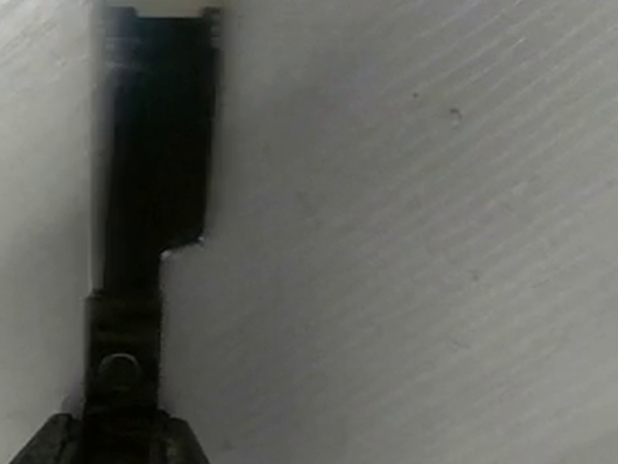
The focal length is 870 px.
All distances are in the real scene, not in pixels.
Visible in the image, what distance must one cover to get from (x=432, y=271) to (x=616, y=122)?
0.03m

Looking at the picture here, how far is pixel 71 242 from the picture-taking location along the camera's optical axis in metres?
0.13

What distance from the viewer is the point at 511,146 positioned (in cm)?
13.4

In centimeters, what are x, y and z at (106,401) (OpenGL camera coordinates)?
(-3.2, -2.7, -13.5)

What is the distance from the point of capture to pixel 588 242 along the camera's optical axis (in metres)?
0.14

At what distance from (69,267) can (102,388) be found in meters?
0.02

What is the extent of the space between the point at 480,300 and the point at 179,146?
0.05m

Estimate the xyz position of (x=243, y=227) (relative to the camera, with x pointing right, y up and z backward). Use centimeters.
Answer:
(-1.0, 0.1, -13.4)

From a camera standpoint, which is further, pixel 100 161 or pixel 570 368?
pixel 570 368

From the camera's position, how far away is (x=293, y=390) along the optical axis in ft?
0.47

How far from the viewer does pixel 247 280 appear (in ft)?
0.45

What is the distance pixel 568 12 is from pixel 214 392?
0.08 meters

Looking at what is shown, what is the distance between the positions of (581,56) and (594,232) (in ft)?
0.09

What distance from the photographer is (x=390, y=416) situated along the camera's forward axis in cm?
14.8

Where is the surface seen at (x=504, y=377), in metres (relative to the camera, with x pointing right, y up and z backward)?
(0.032, -0.024, -0.148)

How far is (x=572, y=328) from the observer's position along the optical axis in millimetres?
146

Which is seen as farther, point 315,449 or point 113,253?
point 315,449

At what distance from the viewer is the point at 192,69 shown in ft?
0.40

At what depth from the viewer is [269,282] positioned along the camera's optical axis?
0.14 m

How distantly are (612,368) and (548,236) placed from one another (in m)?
0.03
